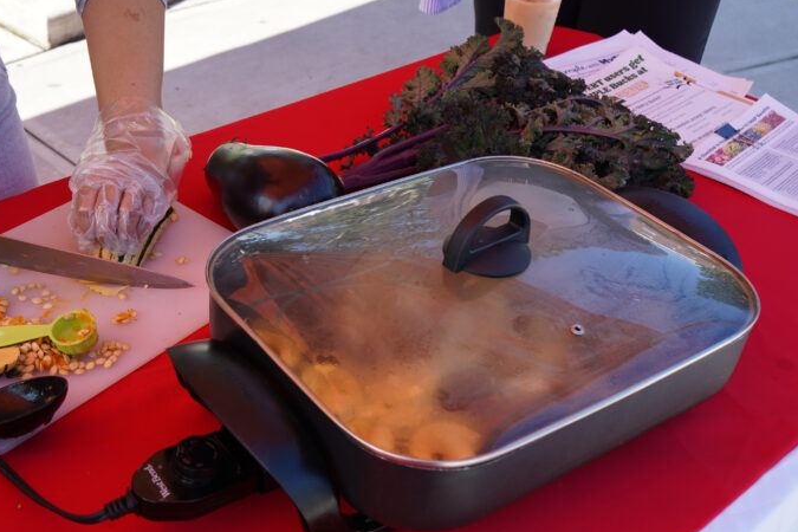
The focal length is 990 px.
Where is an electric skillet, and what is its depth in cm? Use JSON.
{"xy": [448, 345], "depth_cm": 68.4}
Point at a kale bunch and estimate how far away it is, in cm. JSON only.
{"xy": [511, 124], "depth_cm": 108.4}
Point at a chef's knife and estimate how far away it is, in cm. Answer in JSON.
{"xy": [67, 263], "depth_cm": 96.6}
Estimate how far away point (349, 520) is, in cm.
70.6
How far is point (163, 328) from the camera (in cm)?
93.6
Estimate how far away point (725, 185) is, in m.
1.160
